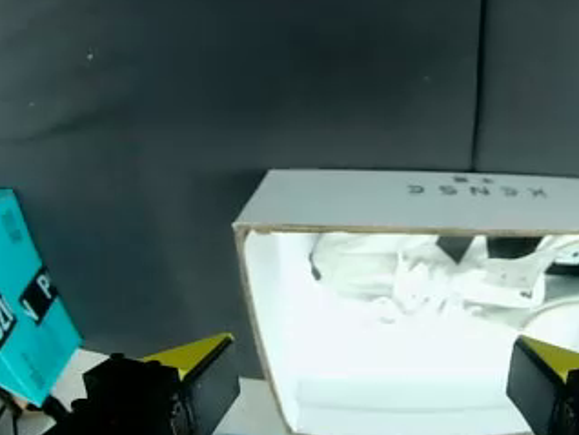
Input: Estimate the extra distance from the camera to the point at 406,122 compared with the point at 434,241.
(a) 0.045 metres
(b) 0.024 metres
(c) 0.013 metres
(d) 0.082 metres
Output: a
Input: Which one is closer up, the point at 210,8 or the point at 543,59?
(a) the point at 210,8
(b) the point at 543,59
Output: b
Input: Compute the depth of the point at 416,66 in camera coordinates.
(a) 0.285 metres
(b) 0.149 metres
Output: a
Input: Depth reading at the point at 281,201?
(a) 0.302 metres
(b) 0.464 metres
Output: a
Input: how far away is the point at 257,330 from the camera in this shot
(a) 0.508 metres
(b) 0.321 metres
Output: b
